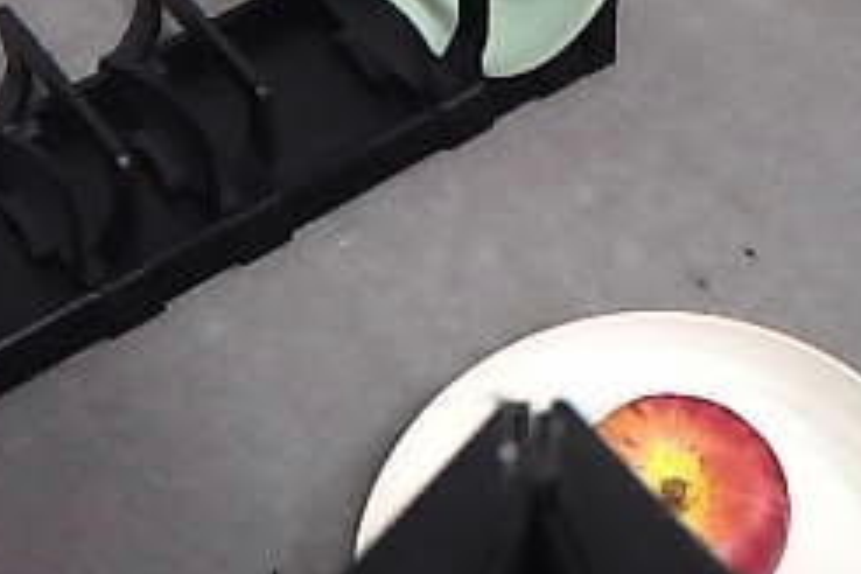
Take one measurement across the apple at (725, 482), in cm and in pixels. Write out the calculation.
Real span ≈ 6.8 cm
Edge pixels: (642, 399), (783, 540)
Span in pixels = √((783 - 642)² + (540 - 399)²) = 199 px
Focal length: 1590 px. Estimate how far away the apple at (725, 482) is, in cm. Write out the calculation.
Depth = focal length · real span / span in pixels = 1590 · 6.8 / 199 = 54.3 cm
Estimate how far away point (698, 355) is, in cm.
57.4
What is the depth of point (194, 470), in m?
0.557
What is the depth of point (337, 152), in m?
0.631
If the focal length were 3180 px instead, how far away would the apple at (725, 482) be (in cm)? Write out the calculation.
Depth = focal length · real span / span in pixels = 3180 · 6.8 / 199 = 108.7 cm
